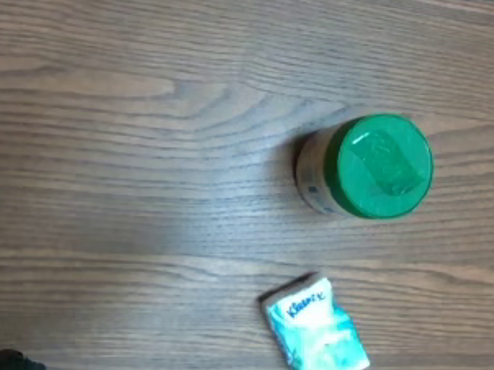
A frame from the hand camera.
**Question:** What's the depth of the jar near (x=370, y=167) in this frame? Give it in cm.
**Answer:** 32.2cm

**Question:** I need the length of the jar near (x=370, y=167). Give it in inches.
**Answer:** 3.7in

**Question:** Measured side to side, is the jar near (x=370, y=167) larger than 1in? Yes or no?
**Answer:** Yes

